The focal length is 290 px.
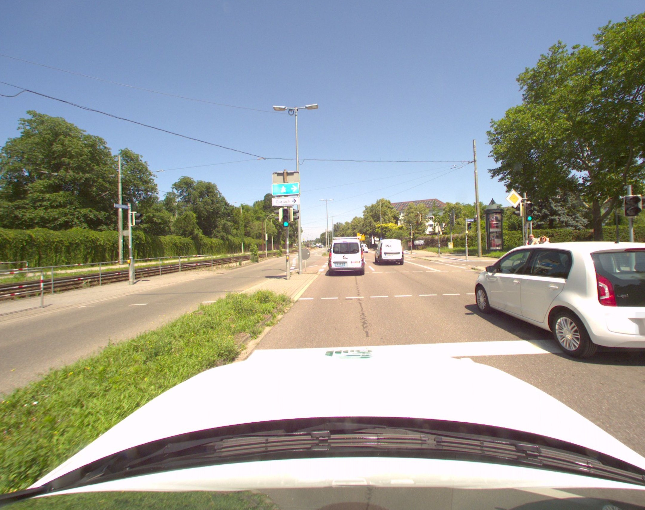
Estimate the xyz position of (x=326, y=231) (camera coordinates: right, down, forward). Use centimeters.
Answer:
(79, -317, 3944)

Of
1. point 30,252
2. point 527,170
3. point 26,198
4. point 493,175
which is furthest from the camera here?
point 26,198

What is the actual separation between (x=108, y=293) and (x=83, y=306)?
7.97ft

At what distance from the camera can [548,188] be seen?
931 inches

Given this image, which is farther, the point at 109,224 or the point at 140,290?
the point at 109,224

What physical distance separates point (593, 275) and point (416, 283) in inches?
284

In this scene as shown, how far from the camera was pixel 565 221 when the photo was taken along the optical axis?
38586mm

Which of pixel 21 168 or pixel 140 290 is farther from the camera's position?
pixel 21 168

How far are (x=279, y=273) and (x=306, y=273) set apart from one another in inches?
72.6

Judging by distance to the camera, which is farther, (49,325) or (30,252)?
(30,252)

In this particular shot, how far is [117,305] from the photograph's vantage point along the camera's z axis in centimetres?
872

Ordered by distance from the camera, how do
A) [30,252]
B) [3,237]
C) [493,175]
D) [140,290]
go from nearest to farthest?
1. [140,290]
2. [3,237]
3. [30,252]
4. [493,175]

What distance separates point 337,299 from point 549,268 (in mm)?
5001

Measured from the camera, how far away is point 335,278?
12.9 m

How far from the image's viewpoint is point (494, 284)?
5436 millimetres

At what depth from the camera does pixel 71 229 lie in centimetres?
2901

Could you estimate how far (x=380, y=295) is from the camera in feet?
27.5

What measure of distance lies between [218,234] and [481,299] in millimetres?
54485

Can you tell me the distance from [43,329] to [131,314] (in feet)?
4.75

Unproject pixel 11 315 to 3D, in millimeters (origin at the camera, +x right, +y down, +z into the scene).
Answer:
(-7562, 1445, 7859)

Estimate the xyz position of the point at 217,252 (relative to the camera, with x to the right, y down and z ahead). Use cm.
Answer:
(-1841, -52, 5331)

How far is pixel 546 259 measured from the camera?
167 inches

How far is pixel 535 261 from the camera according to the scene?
4302mm
